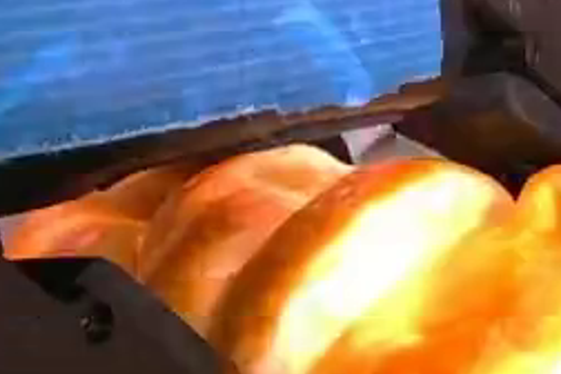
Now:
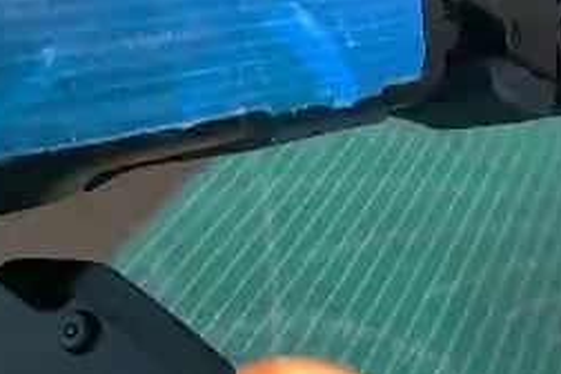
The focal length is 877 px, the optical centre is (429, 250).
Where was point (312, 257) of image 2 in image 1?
out of view
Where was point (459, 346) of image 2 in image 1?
out of view
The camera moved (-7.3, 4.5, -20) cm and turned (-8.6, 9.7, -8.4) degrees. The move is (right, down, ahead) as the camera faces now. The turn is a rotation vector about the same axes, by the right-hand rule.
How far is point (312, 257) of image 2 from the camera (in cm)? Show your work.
In image 1: out of view, so can't triangulate
Estimated depth ≈ 39.9 cm
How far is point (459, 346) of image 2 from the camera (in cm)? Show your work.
In image 1: out of view, so can't triangulate
Estimated depth ≈ 37.0 cm
